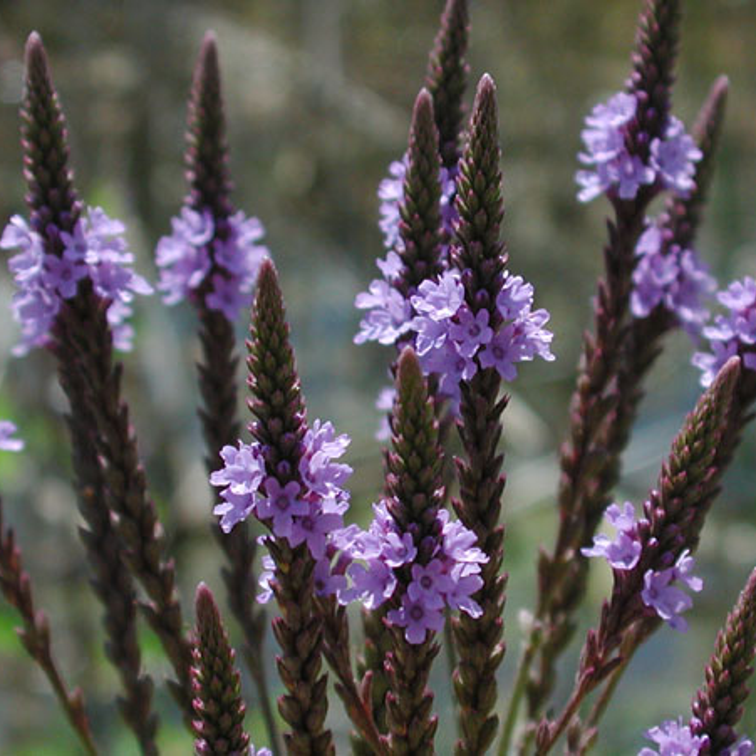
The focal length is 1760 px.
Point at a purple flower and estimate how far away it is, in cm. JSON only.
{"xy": [421, 579], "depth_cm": 20.6}
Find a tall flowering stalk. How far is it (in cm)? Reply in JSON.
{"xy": [91, 381], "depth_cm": 25.0}
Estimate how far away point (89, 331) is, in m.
0.25
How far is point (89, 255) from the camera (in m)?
0.24
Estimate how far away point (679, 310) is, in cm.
27.3
